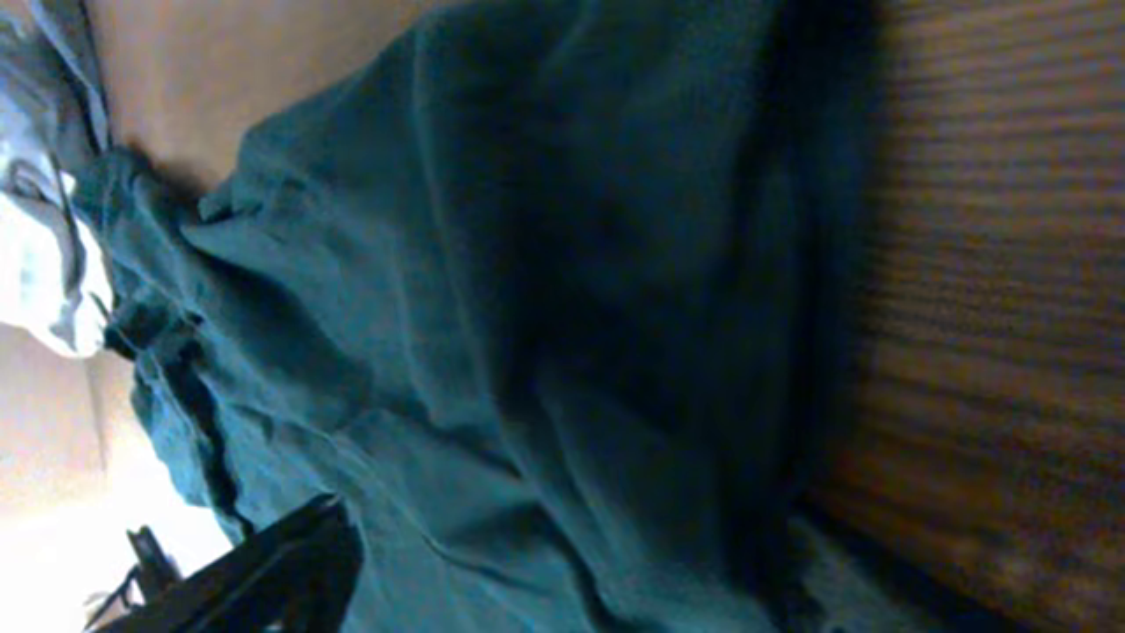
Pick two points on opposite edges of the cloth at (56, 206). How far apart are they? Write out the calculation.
Real span: about 24.9 cm
Opposite edges: (56, 55), (56, 350)
Span in pixels = 350 - 55 = 295 px
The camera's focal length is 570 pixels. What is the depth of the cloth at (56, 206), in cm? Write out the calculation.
Distance from the camera = focal length * real span / span in pixels = 570 * 24.9 / 295 = 48.1 cm
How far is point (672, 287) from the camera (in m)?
0.097
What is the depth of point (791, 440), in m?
0.091
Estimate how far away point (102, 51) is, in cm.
46.3
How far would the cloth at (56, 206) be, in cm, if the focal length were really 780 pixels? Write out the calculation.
Distance from the camera = focal length * real span / span in pixels = 780 * 24.9 / 295 = 65.8 cm
